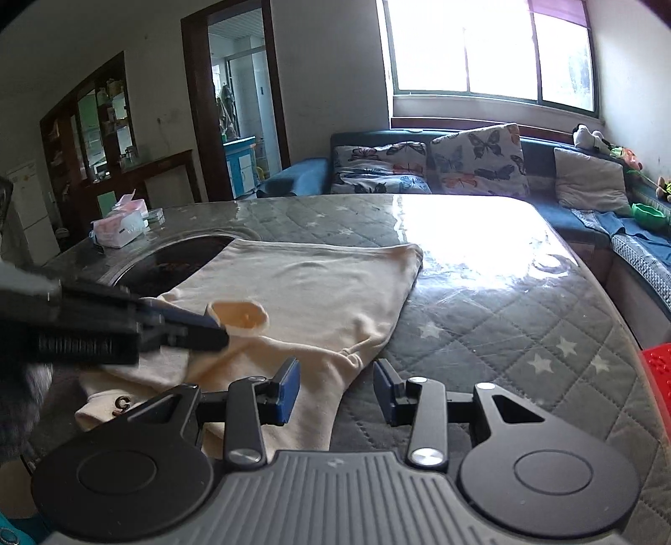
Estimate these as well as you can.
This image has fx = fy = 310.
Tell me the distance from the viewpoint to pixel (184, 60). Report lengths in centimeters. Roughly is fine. 188cm
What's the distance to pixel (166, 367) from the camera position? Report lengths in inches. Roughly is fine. 9in
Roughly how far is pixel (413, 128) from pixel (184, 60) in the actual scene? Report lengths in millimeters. 2030mm
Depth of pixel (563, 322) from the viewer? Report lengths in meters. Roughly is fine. 0.24m
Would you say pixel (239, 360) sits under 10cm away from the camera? No
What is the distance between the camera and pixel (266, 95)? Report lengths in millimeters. 3841mm
